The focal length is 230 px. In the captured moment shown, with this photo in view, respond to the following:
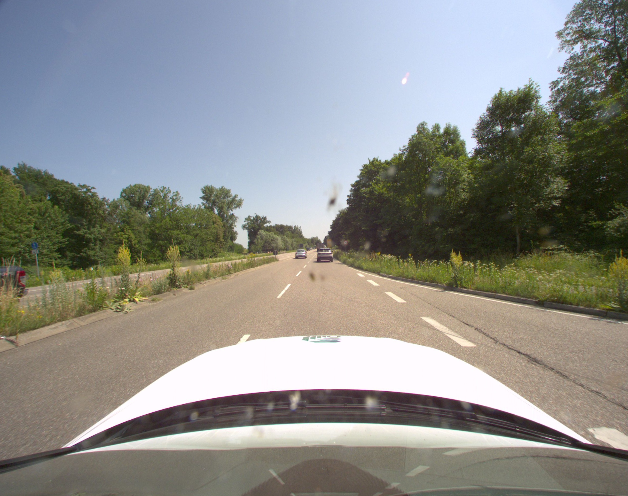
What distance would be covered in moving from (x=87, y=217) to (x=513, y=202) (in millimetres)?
76503

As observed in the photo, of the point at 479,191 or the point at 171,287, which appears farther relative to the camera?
the point at 479,191

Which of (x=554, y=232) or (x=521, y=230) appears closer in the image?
(x=521, y=230)

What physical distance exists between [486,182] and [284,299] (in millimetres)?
14037

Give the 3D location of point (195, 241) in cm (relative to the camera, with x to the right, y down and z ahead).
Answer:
(-3026, -123, 5780)

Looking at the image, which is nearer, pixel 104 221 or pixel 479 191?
pixel 479 191

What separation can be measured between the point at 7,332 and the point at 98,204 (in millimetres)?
69563

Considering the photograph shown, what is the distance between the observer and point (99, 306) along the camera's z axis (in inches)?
218

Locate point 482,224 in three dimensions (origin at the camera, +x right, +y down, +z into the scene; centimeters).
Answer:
(1151, -155, 1651)

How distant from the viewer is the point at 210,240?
6853 centimetres

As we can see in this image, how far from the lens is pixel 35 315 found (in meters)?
4.61

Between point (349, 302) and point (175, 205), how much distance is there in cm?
5497

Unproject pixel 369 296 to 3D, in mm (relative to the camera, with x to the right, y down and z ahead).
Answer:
(1631, 1585, 7558)

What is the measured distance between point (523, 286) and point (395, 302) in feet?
12.8

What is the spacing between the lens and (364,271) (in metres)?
15.4

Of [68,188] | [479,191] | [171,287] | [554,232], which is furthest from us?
[68,188]

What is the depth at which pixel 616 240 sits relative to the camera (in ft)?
36.9

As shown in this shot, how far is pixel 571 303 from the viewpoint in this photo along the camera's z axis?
5722 millimetres

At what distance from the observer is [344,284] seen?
997 centimetres

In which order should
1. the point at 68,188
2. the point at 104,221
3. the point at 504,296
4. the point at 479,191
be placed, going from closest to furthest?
1. the point at 504,296
2. the point at 479,191
3. the point at 68,188
4. the point at 104,221

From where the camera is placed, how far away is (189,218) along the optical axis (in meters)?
49.8

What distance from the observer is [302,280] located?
457 inches

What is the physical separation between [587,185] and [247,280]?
2549 cm
